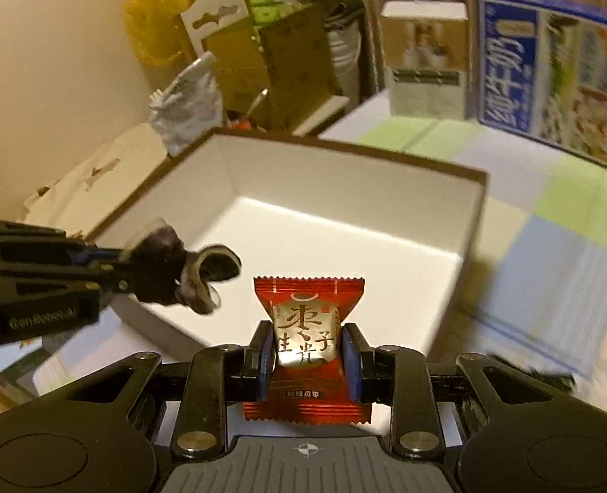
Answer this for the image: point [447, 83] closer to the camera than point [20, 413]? No
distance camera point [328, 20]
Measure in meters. 1.32 meters
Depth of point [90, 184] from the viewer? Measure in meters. 1.30 meters
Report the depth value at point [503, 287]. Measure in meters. 0.36 meters
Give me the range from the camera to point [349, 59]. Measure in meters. 1.47 meters
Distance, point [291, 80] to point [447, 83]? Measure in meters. 0.81 meters
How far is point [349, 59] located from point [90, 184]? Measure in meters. 1.18 meters
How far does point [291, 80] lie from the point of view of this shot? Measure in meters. 1.24 meters
